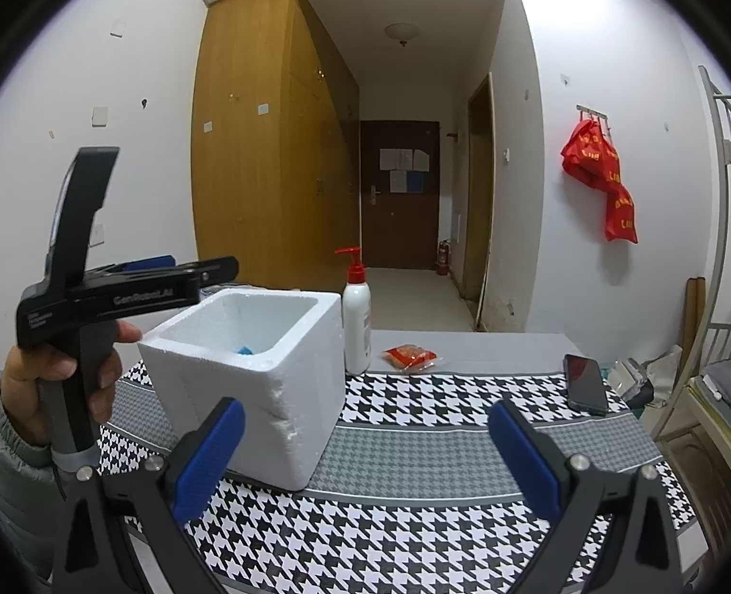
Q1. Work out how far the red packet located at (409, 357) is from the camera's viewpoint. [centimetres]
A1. Approximately 47.3 cm

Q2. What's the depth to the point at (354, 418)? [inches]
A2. Approximately 14.5 in

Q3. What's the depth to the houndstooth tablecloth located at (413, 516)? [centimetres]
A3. Approximately 22.4 cm

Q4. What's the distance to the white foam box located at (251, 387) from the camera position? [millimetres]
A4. Approximately 205 mm

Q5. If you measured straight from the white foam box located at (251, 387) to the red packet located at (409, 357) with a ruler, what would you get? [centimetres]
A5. Approximately 31.5 cm

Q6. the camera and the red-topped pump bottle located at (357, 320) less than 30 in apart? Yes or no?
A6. Yes

